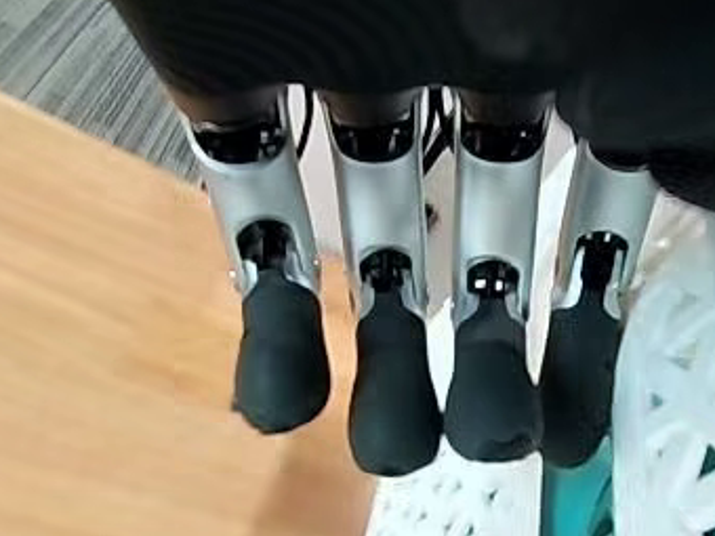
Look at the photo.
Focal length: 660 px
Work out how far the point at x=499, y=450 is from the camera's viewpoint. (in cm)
9.8 cm, roughly.

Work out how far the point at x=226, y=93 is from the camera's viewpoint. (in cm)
8.5 cm, roughly.

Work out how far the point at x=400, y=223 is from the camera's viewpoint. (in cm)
13.7 cm, roughly.

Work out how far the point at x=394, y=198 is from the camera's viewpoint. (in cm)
13.4 cm, roughly.

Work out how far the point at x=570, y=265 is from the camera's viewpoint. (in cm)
11.9 cm, roughly.

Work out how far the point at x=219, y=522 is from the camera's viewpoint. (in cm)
27.7 cm, roughly.

